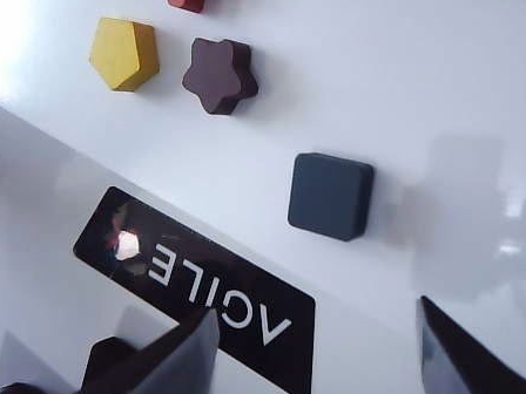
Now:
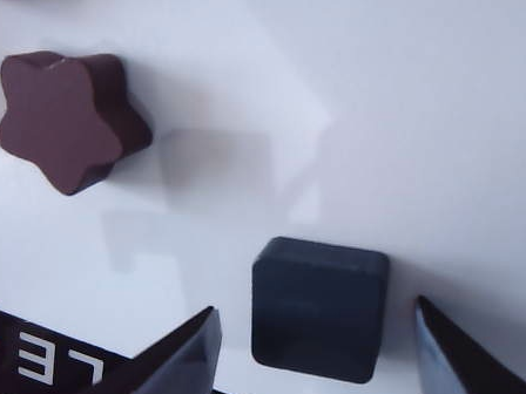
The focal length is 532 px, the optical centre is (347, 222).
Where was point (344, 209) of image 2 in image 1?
[352, 137]
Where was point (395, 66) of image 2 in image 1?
[383, 52]
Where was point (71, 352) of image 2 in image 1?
[184, 261]
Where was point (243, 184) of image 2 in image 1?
[300, 120]
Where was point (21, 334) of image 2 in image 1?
[158, 245]
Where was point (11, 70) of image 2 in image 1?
[198, 44]
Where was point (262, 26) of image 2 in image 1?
[320, 30]
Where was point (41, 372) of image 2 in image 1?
[163, 275]
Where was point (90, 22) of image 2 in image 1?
[239, 28]
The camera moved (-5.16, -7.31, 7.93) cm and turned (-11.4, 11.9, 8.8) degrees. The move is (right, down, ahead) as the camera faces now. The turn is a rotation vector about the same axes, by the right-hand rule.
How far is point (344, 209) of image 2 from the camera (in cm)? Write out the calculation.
In image 1: (352, 137)
Lens distortion: small
Without the rotation = (352, 137) rotated by (11.4, -11.9, -8.8) degrees = (214, 29)
Parallax in y = 29 - 209 = -180 px
Pixels from centre = 29 - 222 = -193 px
Depth = (focal length · move down - pixels from centre · move ahead) / parallax = (532 · (-7.31) - (-193) · 7.93) / (-180) = (-3888.92 - (-1530.49)) / (-180) = -2358.43 / (-180) = 13.1 cm
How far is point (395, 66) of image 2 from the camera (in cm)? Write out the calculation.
In image 1: (383, 52)
Lens distortion: small
Without the rotation = (383, 52) rotated by (11.4, -11.9, -8.8) degrees = (232, -73)
Parallax in x = 232 - 395 = -163 px
Pixels from centre = 232 - 347 = -115 px
Depth = (focal length · move right - pixels from centre · move ahead) / parallax = (532 · (-5.16) - (-115) · 7.93) / (-163) = (-2745.12 - (-911.95)) / (-163) = -1833.17 / (-163) = 11.2 cm
